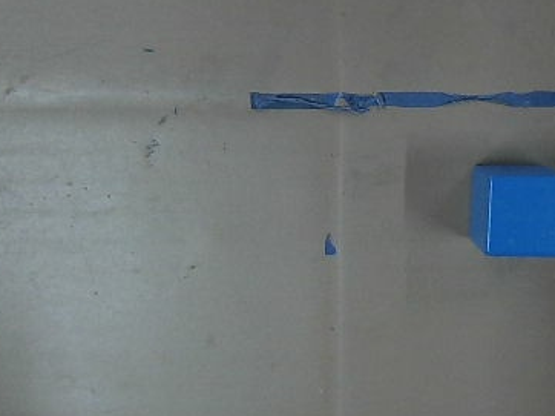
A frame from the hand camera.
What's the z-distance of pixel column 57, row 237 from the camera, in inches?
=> 19.0
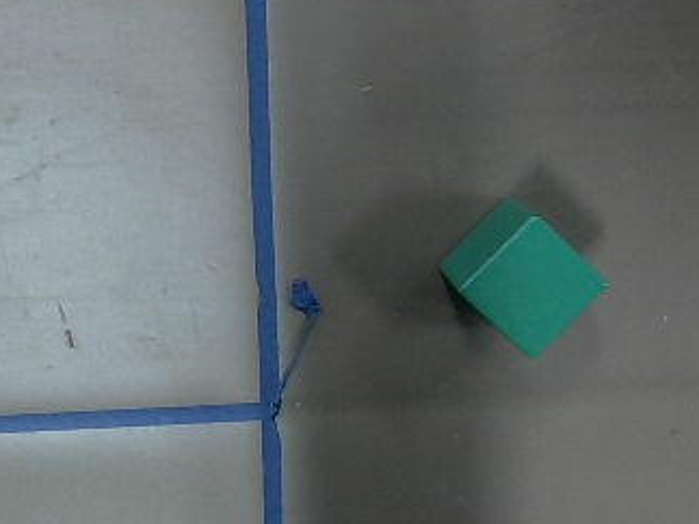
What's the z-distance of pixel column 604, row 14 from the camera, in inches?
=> 19.4
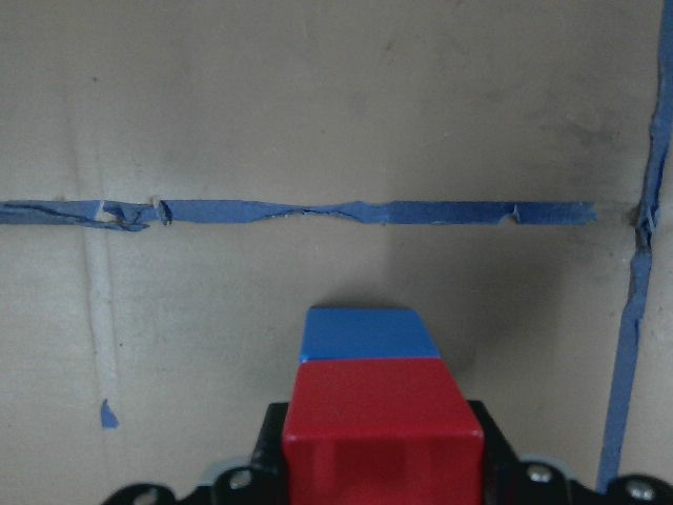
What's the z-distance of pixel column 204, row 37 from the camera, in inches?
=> 7.6
